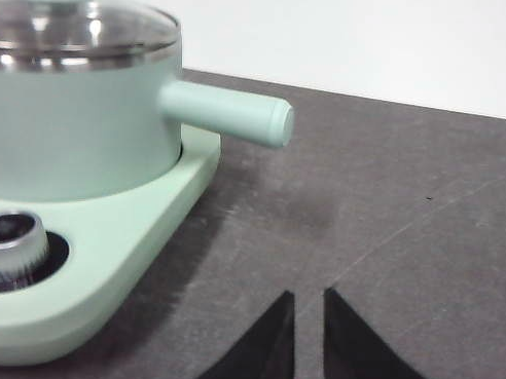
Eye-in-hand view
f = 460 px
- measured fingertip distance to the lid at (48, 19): 0.24 m.
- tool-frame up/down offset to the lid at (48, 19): Up 0.07 m.
